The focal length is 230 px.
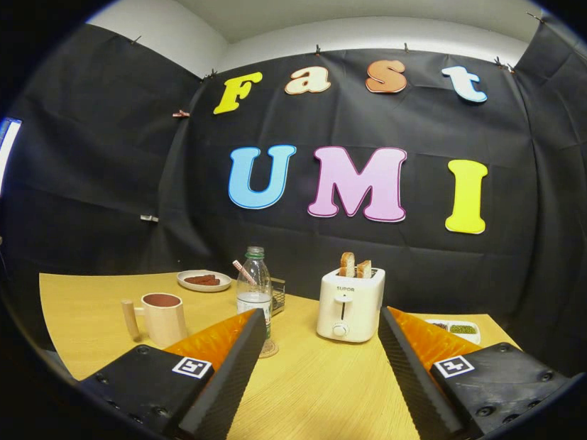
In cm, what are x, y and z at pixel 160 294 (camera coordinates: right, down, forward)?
(-25.8, 16.0, 37.1)

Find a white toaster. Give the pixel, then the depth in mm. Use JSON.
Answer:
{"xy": [351, 304], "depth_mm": 409}

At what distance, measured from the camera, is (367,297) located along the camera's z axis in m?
0.407

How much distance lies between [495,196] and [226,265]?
1.139 metres

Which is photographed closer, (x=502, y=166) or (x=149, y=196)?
(x=502, y=166)

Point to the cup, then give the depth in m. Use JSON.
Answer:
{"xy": [165, 317], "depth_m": 0.311}

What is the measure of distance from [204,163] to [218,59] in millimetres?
1258

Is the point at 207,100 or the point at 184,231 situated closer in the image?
the point at 184,231

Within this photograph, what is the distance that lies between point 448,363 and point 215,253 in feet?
3.628

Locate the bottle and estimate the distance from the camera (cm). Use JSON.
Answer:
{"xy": [254, 284], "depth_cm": 35.7}

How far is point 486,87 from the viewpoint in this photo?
58.0 centimetres

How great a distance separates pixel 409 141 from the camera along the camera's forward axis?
0.728 meters

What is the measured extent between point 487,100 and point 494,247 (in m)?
0.709

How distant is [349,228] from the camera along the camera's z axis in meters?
0.782

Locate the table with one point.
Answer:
[305,399]

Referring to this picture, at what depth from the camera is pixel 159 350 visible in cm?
7.2

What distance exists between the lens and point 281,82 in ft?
3.397

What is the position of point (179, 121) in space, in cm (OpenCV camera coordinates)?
(-80.0, -75.3, 131.4)

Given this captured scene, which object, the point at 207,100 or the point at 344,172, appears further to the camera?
the point at 207,100

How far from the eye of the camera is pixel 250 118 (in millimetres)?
1068

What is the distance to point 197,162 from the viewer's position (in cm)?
118.5

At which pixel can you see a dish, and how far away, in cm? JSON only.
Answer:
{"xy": [457, 329], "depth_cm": 37.8}

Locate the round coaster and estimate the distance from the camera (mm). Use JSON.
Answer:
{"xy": [269, 350], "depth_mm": 372}
